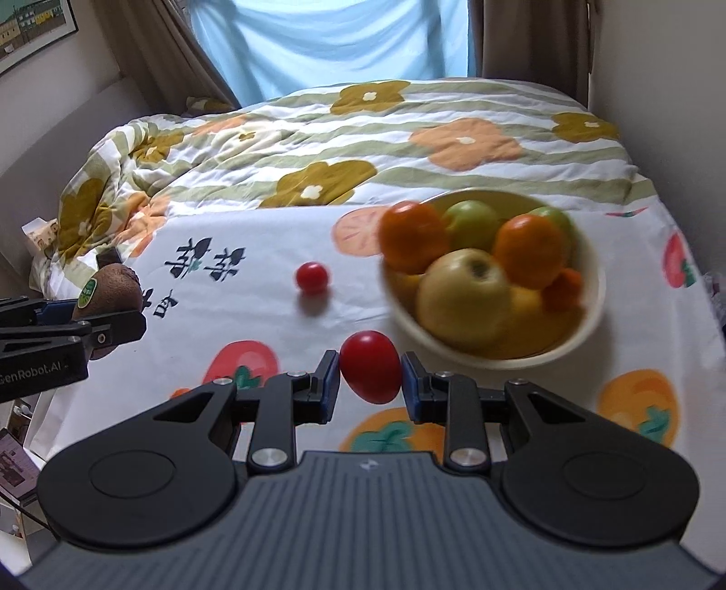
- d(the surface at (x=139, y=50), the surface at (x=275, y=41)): 74.5 centimetres
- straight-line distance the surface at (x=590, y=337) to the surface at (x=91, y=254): 118.8 centimetres
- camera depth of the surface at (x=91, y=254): 79.0 centimetres
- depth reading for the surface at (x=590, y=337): 24.0 centimetres
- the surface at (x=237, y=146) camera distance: 100.8 centimetres
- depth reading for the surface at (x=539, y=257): 22.8 centimetres
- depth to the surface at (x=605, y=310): 25.1 centimetres
